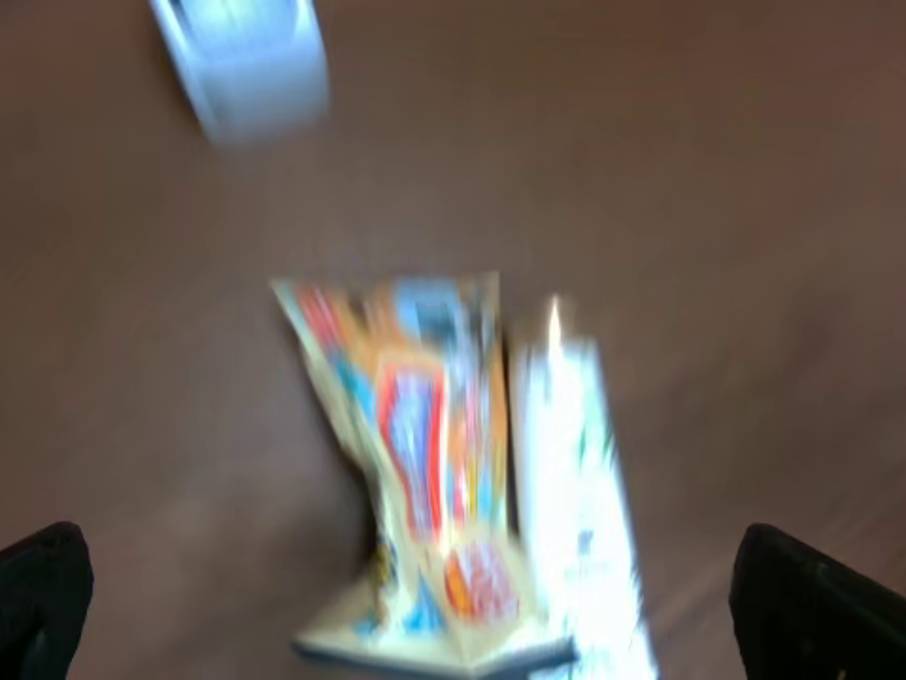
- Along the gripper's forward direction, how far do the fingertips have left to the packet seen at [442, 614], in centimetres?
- Around 15.3 centimetres.
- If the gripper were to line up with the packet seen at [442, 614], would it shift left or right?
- Right.
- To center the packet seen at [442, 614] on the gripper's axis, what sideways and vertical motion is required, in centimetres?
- 2.2 centimetres to the right and 19.5 centimetres down.
